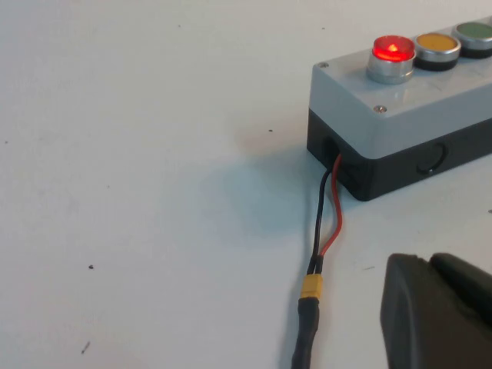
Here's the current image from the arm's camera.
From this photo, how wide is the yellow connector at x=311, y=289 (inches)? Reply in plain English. The physical width of the yellow connector at x=311, y=289 comes out to 0.4 inches.
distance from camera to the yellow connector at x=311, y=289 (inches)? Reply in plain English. The yellow connector at x=311, y=289 is at a depth of 9.7 inches.
